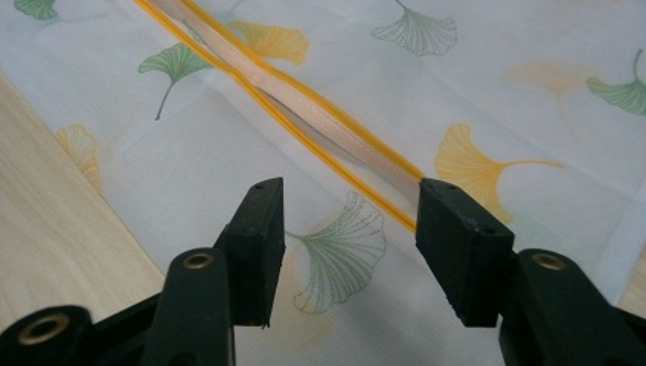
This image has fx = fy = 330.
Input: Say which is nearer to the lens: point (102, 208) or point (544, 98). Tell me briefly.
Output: Point (102, 208), I think.
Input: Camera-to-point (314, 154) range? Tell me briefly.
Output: Roughly 16.0cm.
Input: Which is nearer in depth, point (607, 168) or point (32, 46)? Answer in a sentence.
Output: Point (607, 168) is closer to the camera.
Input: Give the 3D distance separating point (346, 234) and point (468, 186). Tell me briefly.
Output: Around 6.3cm.
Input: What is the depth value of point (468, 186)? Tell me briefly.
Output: Approximately 15.4cm.
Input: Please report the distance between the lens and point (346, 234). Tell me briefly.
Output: Approximately 14.3cm.
